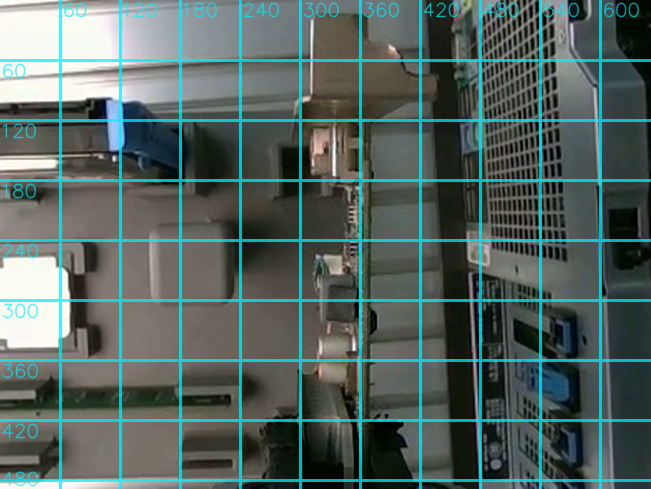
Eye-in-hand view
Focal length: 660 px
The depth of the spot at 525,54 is 26.6 cm.
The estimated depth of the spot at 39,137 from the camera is 21.5 cm.
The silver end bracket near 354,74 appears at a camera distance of 13.6 cm.
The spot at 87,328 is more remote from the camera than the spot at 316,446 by 22.3 cm.
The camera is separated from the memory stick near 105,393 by 35.9 cm.
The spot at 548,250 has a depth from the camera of 25.7 cm.
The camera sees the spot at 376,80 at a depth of 13.6 cm.
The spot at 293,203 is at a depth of 37.0 cm.
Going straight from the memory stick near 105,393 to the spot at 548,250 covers 24.6 cm.
